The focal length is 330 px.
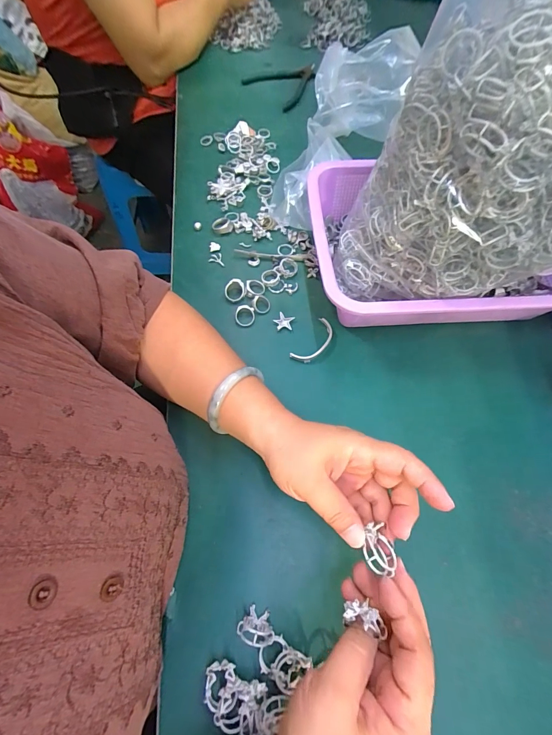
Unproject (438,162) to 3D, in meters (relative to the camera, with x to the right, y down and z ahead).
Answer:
(0.113, -0.144, 0.231)

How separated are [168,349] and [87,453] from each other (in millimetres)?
124

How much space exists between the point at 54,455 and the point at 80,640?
0.100 metres

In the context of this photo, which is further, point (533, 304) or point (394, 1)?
point (394, 1)

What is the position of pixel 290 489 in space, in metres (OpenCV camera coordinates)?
(0.010, 0.090, 0.242)

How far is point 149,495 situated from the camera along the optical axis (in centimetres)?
22.9

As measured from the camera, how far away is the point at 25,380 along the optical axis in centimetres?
18.1

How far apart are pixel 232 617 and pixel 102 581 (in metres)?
0.133

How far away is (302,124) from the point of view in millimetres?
554

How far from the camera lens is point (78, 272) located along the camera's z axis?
0.242 meters

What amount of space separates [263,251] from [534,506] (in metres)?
0.408

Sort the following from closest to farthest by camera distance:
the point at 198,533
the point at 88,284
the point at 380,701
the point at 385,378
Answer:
the point at 380,701
the point at 88,284
the point at 198,533
the point at 385,378

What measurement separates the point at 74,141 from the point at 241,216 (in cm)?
130.7

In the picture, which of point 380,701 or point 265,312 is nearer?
point 380,701

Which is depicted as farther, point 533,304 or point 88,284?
point 533,304

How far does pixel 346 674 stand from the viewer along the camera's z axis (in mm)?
186

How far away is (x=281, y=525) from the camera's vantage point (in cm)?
30.6

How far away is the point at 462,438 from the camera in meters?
0.345

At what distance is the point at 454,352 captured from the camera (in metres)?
0.389

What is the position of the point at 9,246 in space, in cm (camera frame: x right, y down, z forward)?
(-15.5, -7.0, 19.2)

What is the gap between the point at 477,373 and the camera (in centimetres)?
38.0

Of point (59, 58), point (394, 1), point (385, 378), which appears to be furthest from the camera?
point (394, 1)

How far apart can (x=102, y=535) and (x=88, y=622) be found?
1.73 inches
